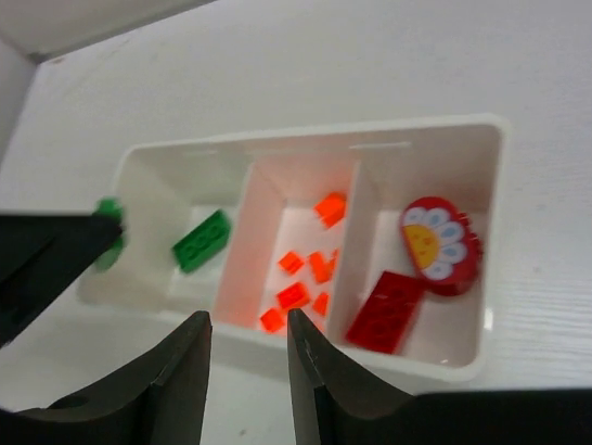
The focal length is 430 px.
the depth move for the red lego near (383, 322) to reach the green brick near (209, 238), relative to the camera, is farther
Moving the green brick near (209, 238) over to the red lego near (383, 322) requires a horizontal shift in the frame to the right.
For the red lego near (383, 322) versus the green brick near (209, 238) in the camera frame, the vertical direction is down.
